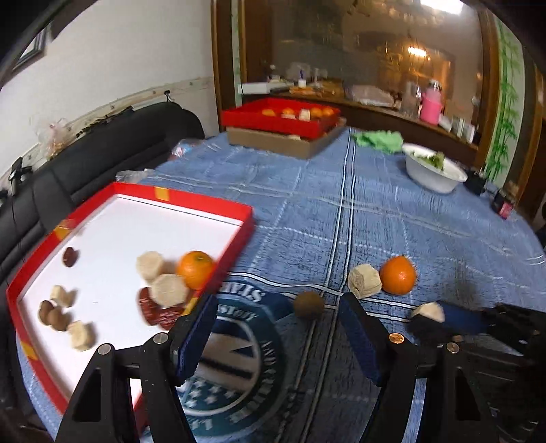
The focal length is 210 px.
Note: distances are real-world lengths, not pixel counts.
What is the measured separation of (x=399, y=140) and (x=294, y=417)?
0.64m

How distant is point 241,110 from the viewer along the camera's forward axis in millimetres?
468

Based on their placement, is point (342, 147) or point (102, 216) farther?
point (342, 147)

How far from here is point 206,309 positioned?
0.10 m

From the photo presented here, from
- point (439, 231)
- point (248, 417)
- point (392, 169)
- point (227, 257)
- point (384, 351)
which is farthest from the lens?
point (392, 169)

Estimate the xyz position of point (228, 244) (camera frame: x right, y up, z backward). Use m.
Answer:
(-0.039, -0.002, -0.175)

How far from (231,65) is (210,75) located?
0.919ft

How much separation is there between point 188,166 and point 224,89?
1137mm

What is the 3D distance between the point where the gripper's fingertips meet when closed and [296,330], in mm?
40

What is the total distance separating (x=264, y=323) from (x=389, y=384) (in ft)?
0.37

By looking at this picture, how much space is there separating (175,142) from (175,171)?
88.3cm

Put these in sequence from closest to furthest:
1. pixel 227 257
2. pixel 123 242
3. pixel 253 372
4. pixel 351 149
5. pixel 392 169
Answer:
pixel 253 372 < pixel 227 257 < pixel 123 242 < pixel 392 169 < pixel 351 149

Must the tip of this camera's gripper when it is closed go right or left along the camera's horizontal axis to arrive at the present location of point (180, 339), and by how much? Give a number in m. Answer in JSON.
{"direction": "left", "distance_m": 0.037}

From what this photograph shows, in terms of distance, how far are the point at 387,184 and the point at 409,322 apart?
249 mm

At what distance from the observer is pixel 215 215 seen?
0.24 meters

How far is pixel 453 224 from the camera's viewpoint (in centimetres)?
23.8

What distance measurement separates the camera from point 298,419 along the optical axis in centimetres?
9.9

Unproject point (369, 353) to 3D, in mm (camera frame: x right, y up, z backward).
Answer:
(38, -44, -69)

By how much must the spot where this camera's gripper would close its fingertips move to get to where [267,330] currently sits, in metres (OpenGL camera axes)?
(-0.005, -0.031, -0.017)

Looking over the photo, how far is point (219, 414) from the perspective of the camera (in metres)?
0.10

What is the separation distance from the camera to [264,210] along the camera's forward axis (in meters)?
0.26

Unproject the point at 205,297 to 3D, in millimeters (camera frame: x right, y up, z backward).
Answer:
(-36, -29, -103)

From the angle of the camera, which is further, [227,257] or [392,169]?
[392,169]

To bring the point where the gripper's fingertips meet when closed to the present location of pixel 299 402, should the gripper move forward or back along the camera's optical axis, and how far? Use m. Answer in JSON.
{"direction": "back", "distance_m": 0.023}

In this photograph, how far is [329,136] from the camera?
0.42 metres

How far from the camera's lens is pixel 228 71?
101.4 centimetres

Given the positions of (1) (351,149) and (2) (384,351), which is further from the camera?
(1) (351,149)
